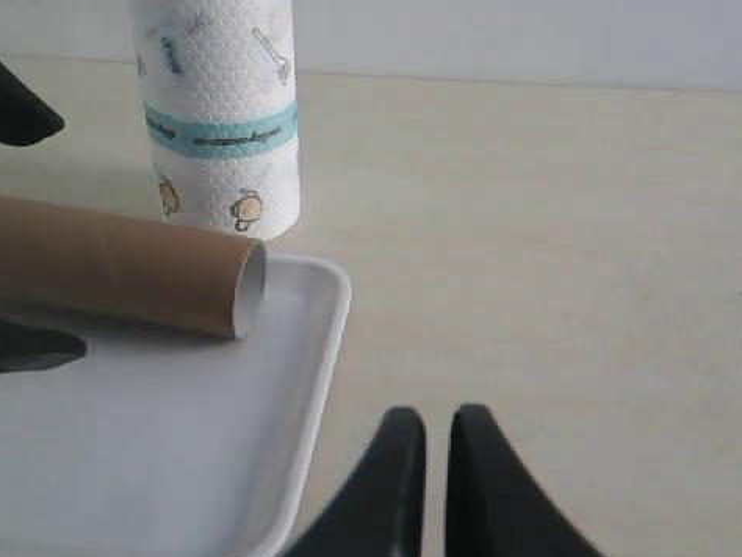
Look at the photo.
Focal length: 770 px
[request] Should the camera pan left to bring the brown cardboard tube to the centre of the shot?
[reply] yes
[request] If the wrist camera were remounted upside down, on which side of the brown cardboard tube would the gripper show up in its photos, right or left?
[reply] left
